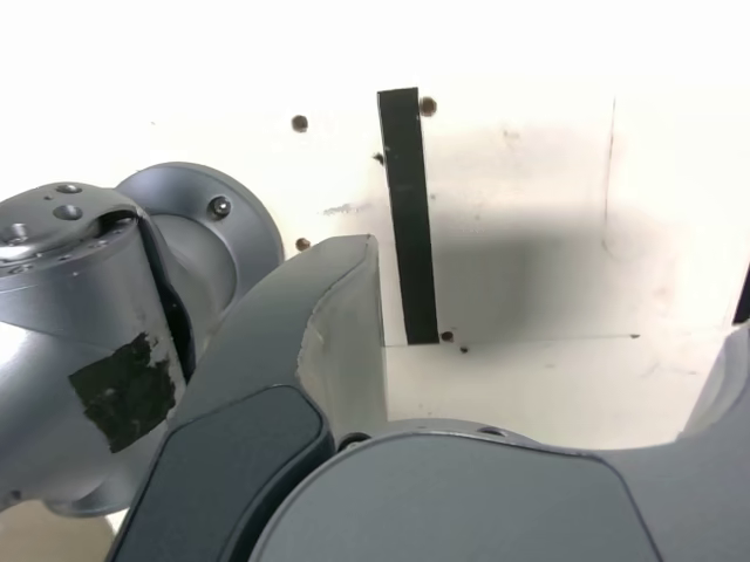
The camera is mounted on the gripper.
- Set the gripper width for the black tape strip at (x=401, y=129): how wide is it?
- 1.9 cm
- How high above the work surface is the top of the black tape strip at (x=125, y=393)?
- 12.3 cm
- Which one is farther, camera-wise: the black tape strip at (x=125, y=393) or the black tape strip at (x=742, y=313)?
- The black tape strip at (x=742, y=313)
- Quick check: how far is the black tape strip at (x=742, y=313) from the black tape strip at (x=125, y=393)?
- 31.8 cm
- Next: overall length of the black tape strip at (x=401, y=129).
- 14.7 cm
